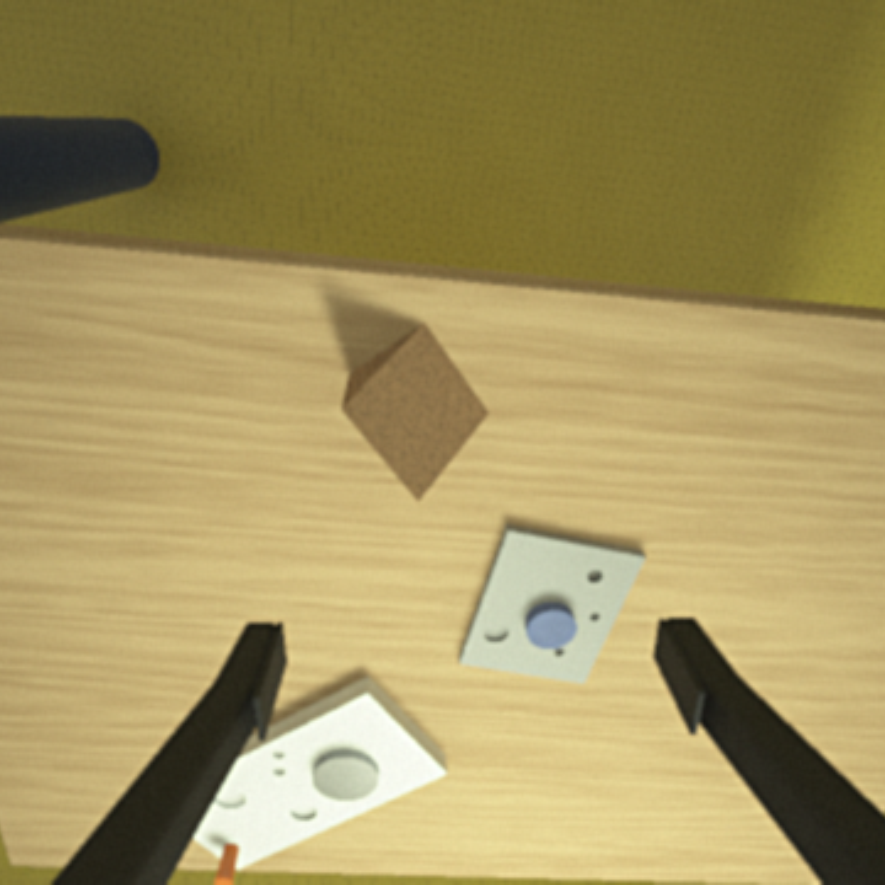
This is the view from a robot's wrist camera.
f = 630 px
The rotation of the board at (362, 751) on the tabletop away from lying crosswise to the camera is 32 deg.
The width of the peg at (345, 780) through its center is 5.2cm.
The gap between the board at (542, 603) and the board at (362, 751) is 6.6cm.
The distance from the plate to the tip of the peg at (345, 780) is 0.8cm.
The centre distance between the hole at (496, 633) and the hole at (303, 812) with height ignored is 23.4cm.
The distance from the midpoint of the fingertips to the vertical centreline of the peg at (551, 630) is 21.3cm.
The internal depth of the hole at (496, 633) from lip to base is 0.4cm.
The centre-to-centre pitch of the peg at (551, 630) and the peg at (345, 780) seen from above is 20.5cm.
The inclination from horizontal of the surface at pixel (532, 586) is 0 deg.
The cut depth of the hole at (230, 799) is 0.5cm.
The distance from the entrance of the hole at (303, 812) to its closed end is 0.5cm.
